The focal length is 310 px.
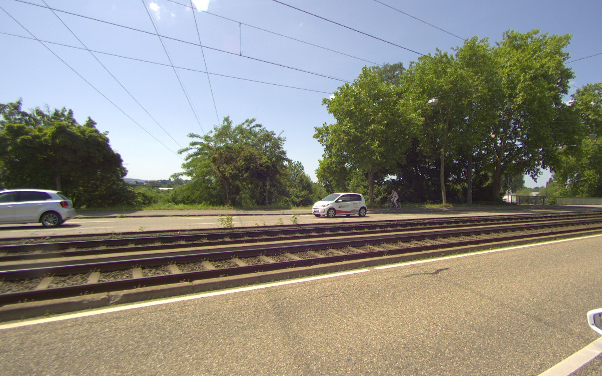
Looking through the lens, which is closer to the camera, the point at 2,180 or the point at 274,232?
the point at 274,232

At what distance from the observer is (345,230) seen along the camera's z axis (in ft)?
35.5

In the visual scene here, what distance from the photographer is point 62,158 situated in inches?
744

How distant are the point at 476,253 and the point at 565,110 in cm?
4086

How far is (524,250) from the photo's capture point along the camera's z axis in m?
7.48

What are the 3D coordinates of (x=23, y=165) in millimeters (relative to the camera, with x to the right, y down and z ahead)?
(-17097, -1458, 18889)

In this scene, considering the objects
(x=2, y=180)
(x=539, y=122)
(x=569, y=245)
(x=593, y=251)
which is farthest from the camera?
(x=539, y=122)

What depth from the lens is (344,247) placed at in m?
8.32

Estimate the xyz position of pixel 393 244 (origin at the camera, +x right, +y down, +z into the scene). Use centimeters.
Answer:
(261, 151, 896)

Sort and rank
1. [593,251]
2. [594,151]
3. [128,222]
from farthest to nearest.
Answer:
[594,151] > [128,222] > [593,251]

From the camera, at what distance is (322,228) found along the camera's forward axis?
1206 cm

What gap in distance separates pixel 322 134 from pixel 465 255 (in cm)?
2291

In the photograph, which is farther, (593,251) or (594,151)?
(594,151)

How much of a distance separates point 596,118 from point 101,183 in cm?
5209

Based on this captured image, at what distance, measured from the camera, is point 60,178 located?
65.4 ft

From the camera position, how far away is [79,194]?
1248 centimetres

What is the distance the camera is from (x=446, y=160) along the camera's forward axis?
39.4m

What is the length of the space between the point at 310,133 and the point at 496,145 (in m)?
30.4

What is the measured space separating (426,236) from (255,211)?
12240 millimetres

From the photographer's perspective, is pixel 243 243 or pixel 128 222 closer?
pixel 243 243

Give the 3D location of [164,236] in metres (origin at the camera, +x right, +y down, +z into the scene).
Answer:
(-4.16, 1.32, 9.23)

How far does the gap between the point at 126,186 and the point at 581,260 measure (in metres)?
27.0

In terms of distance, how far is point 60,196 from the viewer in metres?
12.1
